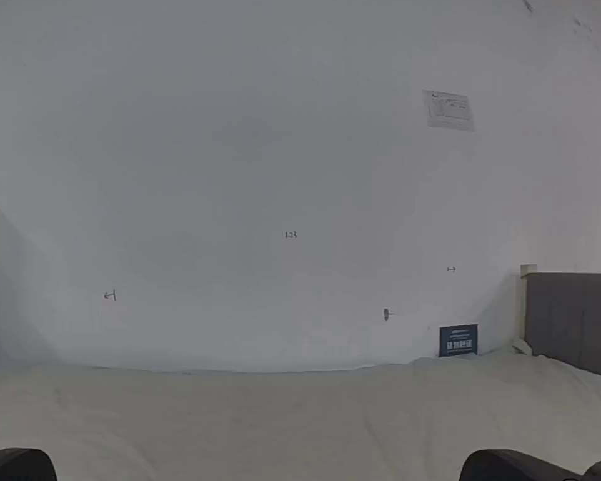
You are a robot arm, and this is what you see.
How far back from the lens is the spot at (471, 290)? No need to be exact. Maybe 129cm.
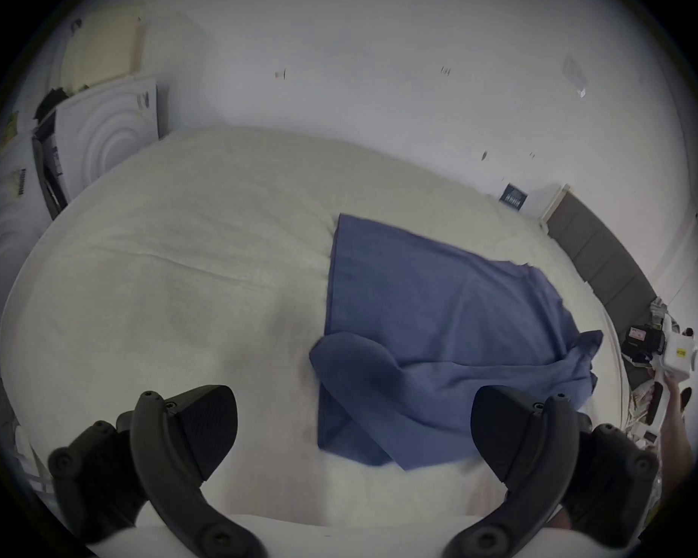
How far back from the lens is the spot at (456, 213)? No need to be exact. Maybe 53cm.
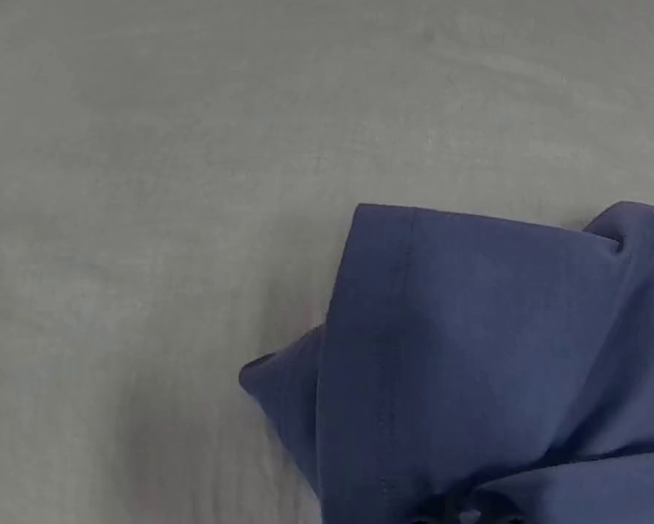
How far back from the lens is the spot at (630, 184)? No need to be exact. Maybe 18cm.
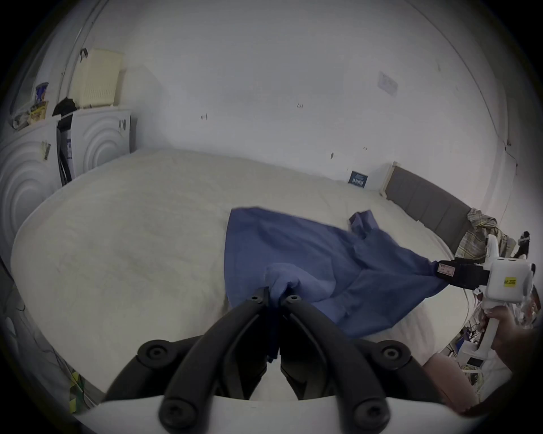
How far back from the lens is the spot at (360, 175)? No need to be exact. Maybe 122cm.
